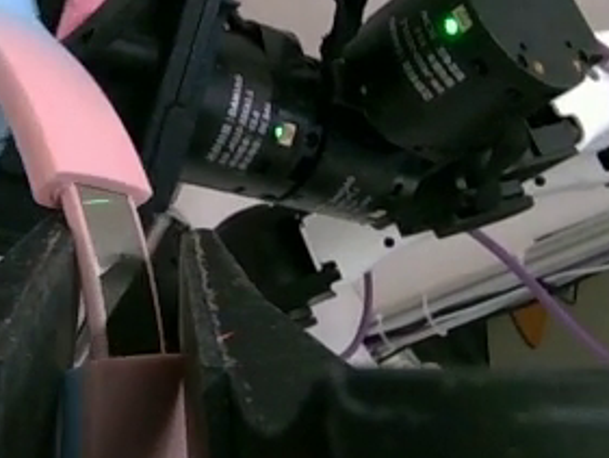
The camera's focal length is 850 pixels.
Question: The spot at pixel (211, 339) and the spot at pixel (295, 140): which of them is farther from the lens?
Answer: the spot at pixel (295, 140)

Question: For the spot at pixel (120, 456) and the spot at pixel (324, 207), whose distance to the camera is larger?
Answer: the spot at pixel (324, 207)

Question: What's the distance to the spot at pixel (222, 287) from the camera position?
Answer: 10.9 centimeters

Question: How far from the camera would you say the spot at pixel (451, 189) is?
Answer: 34.8 centimeters

Question: Estimate the real-world distance between the spot at pixel (222, 287) and the spot at pixel (451, 189).
Answer: 24.9 centimeters

Question: Distance, the spot at pixel (373, 417) to the spot at pixel (211, 339)?
Answer: 5.9 centimeters

Question: Any idea how far the spot at pixel (120, 456) is from the spot at pixel (295, 140)?
Answer: 18.6 centimeters

